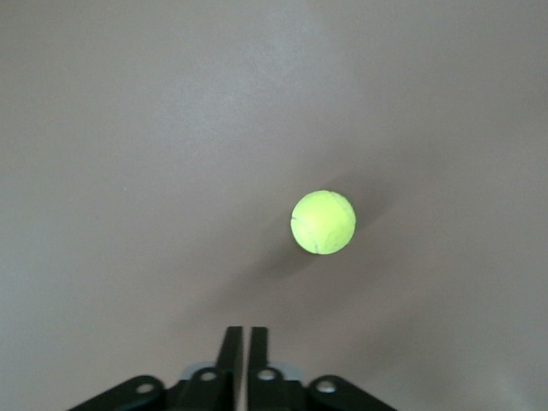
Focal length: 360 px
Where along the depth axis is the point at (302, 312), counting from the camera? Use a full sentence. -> Measured from the camera, the point at (302, 312) is 41.6 centimetres away.
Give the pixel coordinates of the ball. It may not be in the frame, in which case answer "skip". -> (322, 222)
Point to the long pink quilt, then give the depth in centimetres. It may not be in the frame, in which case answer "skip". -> skip
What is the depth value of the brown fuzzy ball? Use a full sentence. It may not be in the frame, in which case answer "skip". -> skip
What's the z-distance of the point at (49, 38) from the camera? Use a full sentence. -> The camera sees the point at (49, 38) at a depth of 36.1 centimetres.
